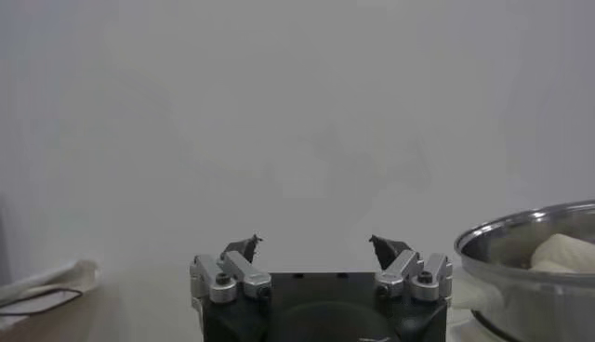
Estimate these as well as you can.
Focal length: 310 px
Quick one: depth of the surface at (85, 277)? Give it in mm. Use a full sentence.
The surface at (85, 277) sits 598 millimetres from the camera.

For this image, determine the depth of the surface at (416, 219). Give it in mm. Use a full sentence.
Along the camera's viewing axis, the surface at (416, 219) is 621 millimetres out.

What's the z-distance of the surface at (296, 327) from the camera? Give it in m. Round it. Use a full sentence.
The camera sees the surface at (296, 327) at a depth of 0.13 metres.

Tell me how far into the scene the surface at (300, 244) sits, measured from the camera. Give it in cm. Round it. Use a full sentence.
The surface at (300, 244) appears at a camera distance of 63 centimetres.

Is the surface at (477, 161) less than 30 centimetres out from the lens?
no

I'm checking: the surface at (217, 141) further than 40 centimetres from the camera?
yes

